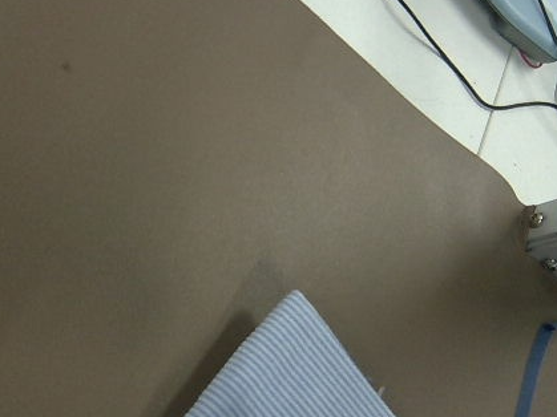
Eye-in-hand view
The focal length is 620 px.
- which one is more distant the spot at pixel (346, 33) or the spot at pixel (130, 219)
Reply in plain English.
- Out of the spot at pixel (346, 33) and the spot at pixel (130, 219), the one further from the camera is the spot at pixel (346, 33).
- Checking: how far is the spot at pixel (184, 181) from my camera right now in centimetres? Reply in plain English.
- In this image, the depth of the spot at pixel (184, 181) is roughly 25.8 centimetres.
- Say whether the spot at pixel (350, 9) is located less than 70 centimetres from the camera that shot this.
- Yes.
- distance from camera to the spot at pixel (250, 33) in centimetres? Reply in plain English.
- The spot at pixel (250, 33) appears at a camera distance of 30.0 centimetres.
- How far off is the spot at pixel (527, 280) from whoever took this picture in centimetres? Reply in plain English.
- Judging by eye, the spot at pixel (527, 280) is 35.9 centimetres from the camera.
